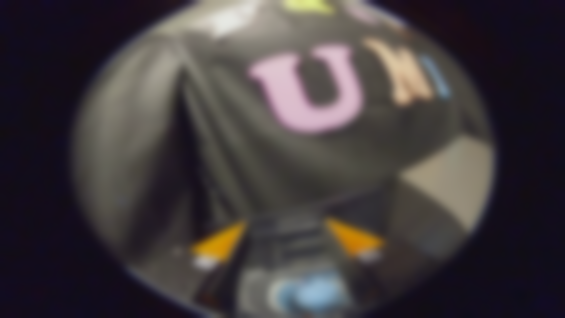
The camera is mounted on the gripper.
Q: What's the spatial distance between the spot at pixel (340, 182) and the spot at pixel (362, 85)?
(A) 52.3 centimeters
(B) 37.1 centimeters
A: (B) 37.1 centimeters
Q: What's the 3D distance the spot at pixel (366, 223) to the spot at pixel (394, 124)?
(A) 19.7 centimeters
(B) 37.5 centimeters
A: (B) 37.5 centimeters
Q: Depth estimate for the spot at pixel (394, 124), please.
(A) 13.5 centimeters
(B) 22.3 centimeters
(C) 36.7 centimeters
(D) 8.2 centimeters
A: (C) 36.7 centimeters
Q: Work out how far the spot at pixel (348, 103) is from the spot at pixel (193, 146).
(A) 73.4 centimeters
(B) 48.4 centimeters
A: (B) 48.4 centimeters
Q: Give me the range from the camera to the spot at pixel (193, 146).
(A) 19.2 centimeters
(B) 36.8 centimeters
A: (B) 36.8 centimeters
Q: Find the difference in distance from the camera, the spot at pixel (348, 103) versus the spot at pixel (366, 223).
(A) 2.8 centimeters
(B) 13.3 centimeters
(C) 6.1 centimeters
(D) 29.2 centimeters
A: (B) 13.3 centimeters
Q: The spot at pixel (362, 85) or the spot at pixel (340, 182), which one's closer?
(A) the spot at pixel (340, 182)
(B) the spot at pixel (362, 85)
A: (B) the spot at pixel (362, 85)
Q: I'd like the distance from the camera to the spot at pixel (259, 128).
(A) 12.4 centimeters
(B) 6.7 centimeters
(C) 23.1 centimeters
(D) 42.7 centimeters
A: (D) 42.7 centimeters
